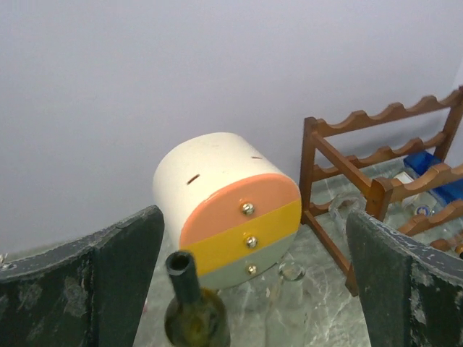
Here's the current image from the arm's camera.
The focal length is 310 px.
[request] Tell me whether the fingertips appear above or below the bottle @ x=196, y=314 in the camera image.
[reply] above
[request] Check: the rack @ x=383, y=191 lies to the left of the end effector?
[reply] no
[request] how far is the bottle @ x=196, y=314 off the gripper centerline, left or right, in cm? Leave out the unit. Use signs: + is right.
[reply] -7.2
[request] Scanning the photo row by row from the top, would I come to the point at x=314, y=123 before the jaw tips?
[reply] yes
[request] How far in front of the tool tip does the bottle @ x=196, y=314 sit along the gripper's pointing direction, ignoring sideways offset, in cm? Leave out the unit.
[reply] 1.5
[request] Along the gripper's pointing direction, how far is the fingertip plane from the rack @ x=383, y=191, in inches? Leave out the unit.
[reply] 6.9
